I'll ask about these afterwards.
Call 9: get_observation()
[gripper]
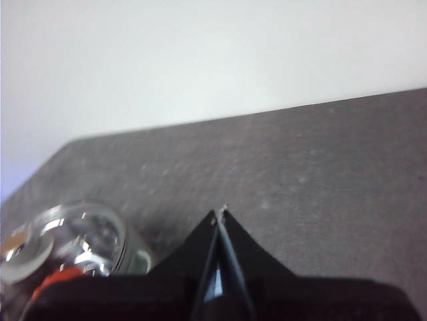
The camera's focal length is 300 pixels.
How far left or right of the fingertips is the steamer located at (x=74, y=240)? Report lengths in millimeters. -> Should be 236 millimetres left.
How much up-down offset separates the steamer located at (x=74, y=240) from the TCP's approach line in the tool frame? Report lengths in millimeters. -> Nudge it 228 millimetres down.
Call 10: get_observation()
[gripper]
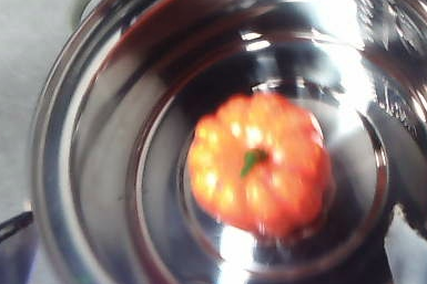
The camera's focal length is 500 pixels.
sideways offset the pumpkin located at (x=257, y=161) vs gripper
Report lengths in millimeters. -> Roughly 23 millimetres right.
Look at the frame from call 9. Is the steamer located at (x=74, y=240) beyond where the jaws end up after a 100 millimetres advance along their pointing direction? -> yes
